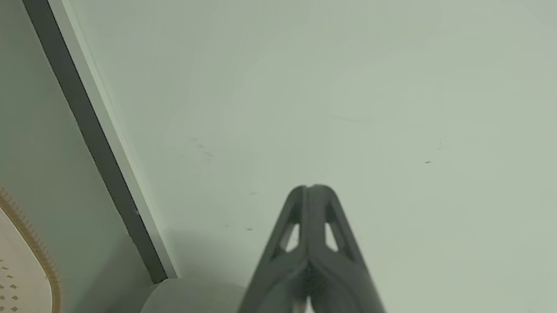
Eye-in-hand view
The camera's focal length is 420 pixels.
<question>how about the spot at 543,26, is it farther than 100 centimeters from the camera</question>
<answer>nope</answer>
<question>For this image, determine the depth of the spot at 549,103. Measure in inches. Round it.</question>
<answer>23 inches</answer>
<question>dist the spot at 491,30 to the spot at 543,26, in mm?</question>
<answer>68 millimeters</answer>
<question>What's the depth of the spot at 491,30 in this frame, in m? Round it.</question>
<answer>0.57 meters</answer>
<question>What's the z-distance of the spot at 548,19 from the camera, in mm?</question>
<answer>542 millimeters</answer>
